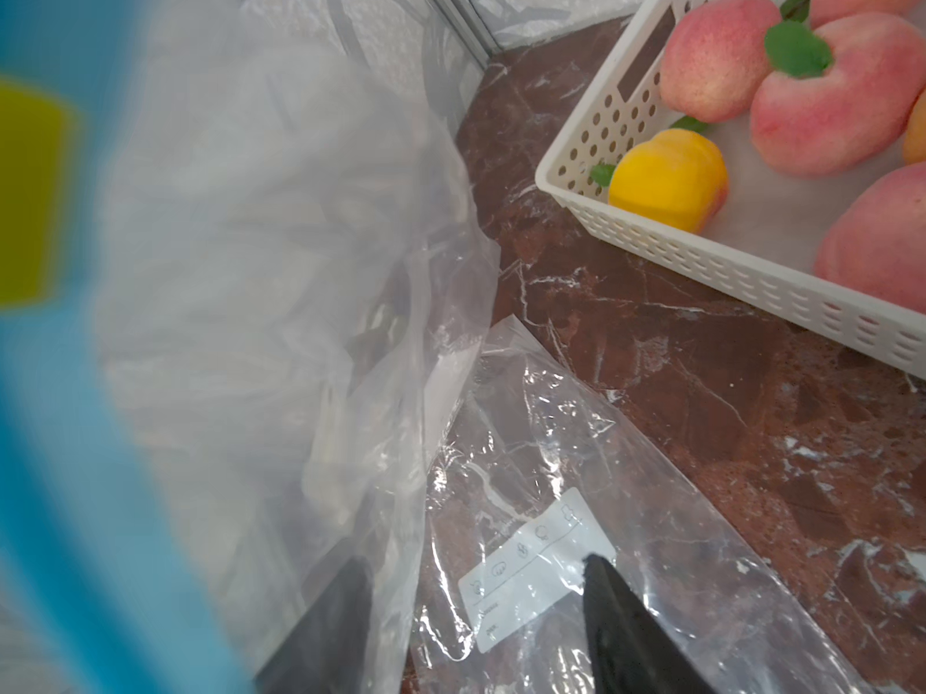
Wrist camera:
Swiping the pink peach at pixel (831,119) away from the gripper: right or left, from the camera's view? Right.
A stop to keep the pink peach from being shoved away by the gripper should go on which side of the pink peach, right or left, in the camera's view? Right.
